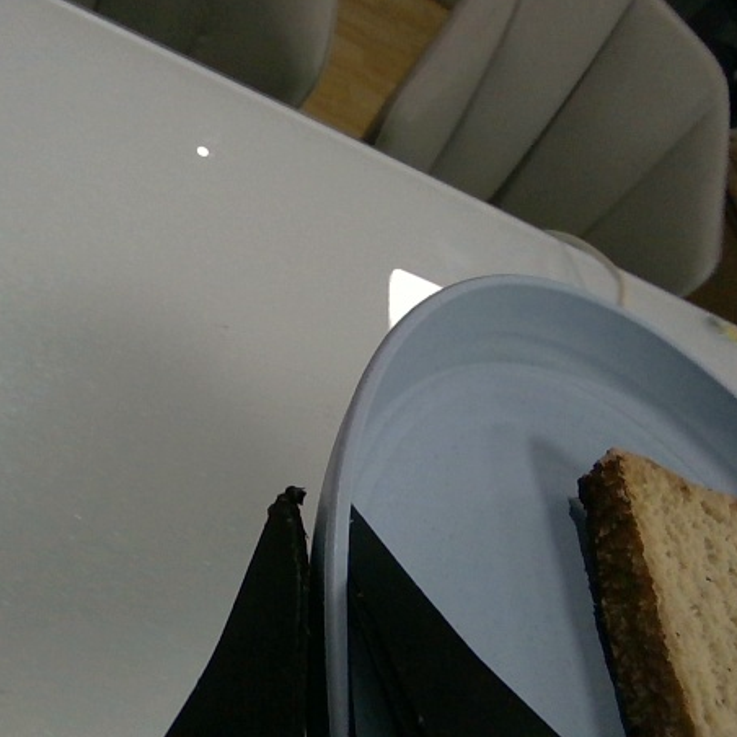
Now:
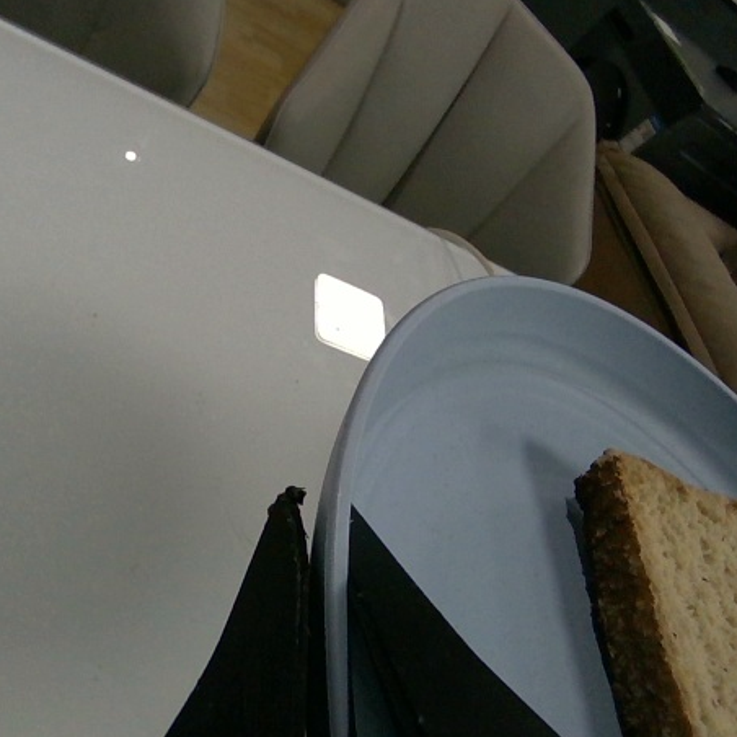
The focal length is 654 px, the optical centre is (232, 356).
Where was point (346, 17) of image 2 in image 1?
[461, 10]
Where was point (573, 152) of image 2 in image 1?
[704, 144]
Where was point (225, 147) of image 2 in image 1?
[340, 149]
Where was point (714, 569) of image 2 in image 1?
moved
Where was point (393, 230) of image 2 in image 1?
[511, 232]
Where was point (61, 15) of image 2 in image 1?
[169, 19]
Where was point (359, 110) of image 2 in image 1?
[470, 106]
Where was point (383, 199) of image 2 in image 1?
[491, 197]
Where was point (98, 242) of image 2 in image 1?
[224, 250]
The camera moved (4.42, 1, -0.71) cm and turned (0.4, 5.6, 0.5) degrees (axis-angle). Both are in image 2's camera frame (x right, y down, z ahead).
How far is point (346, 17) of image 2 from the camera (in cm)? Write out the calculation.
Same point in image 1: (461, 10)
Lens distortion: small
Without the rotation = (461, 10) rotated by (-0.4, -5.6, -0.5) degrees = (388, 24)
Parallax in x = 388 - 346 = 42 px
Pixels from centre = 388 - 232 = 156 px
Depth = (focal length * move right - pixels from centre * move ahead) / parallax = (654 * 4.42 - 156 * (-0.71)) / 42 = (2890.68 - (-110.76)) / 42 = 3001.44 / 42 = 71.5 cm
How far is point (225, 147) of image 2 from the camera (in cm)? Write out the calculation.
Same point in image 1: (340, 149)
Lens distortion: small
Without the rotation = (340, 149) rotated by (-0.4, -5.6, -0.5) degrees = (273, 156)
Parallax in x = 273 - 225 = 48 px
Pixels from centre = 273 - 232 = 41 px
Depth = (focal length * move right - pixels from centre * move ahead) / parallax = (654 * 4.42 - 41 * (-0.71)) / 48 = (2890.68 - (-29.11)) / 48 = 2919.79 / 48 = 60.8 cm
